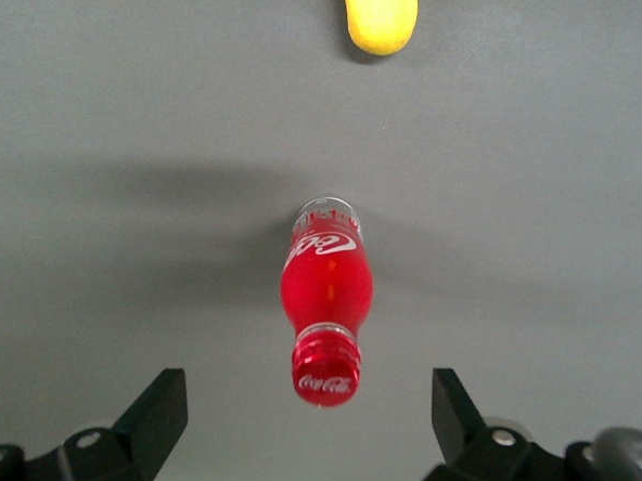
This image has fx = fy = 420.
1. Distance between the lemon at [381, 11] and the bottle at [328, 287] please
Measure in millimeters. Use a full sentence.
The lemon at [381, 11] and the bottle at [328, 287] sit about 159 mm from each other.
2. the bottle at [328, 287] or the lemon at [381, 11] nearer to camera
Use a full sentence.
In the depth comparison of the bottle at [328, 287] and the lemon at [381, 11], the closer one is the bottle.
3. Give the depth of pixel [49, 34] relative to the camera. Measure in millimeters. Use a full sentence.
The camera sees pixel [49, 34] at a depth of 278 mm.
